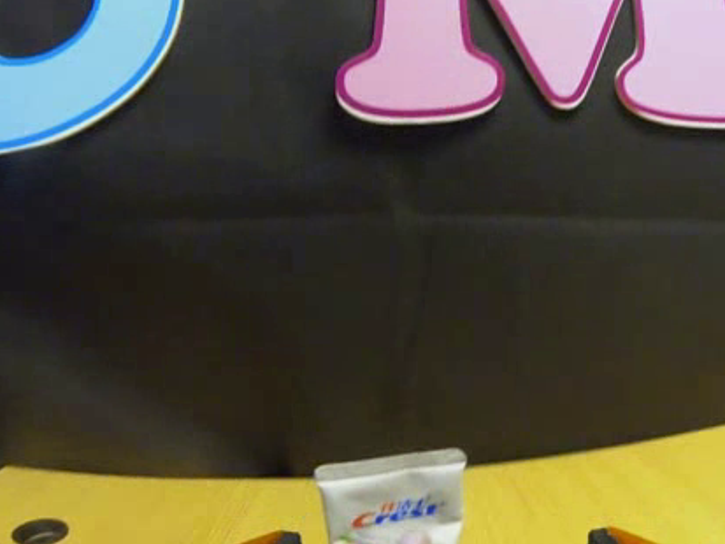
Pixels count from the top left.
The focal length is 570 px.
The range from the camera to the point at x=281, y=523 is 380 mm.
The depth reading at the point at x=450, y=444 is 449 mm.
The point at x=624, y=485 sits 381 mm from the camera.
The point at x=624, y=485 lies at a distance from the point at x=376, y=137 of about 357 mm.
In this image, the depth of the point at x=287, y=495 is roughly 429 mm.
